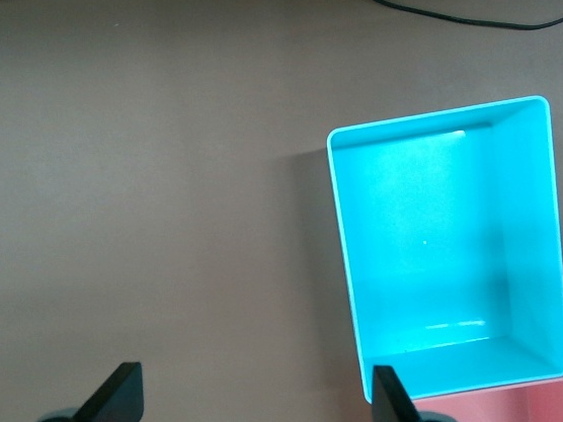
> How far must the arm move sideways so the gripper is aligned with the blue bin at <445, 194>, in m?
I'd say 0.227 m right.
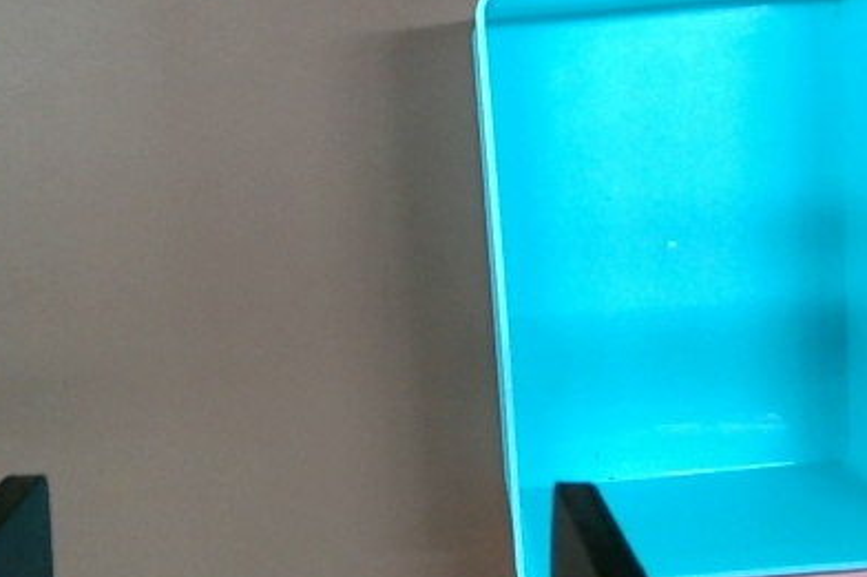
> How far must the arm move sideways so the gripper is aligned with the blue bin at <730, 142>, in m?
I'd say 0.237 m right.
